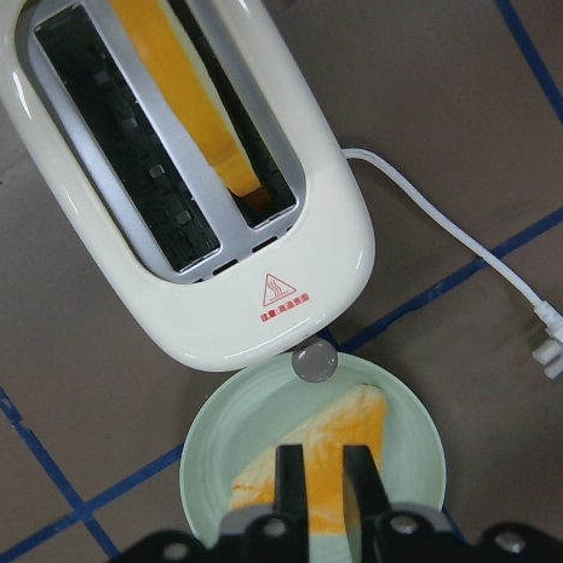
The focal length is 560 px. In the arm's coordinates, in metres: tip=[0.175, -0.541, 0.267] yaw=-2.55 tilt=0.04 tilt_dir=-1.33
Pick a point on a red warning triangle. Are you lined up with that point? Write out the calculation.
Red warning triangle: pixel (276, 288)
Where the gripper would land: (301, 371)
Error right in the image ~ -0.013 m
Error up in the image ~ 0.047 m
Image right, in the arm's axes = (cos(yaw), sin(yaw)) = (cos(-2.55), sin(-2.55)) = (-0.830, -0.558)
Image up, in the arm's axes = (-sin(yaw), cos(yaw)) = (0.558, -0.830)
Move = error right * image right + error up * image up = -0.013 * (-0.830, -0.558) + 0.047 * (0.558, -0.830) = (0.037, -0.032) m
Target = tip + move = (0.175, -0.541) + (0.037, -0.032) = (0.212, -0.573) m
Distance to move = sqrt(0.037**2 + (-0.032)**2) = 0.049 m
Lined up (within 0.02 m)? 0.049 >= 0.02, so no
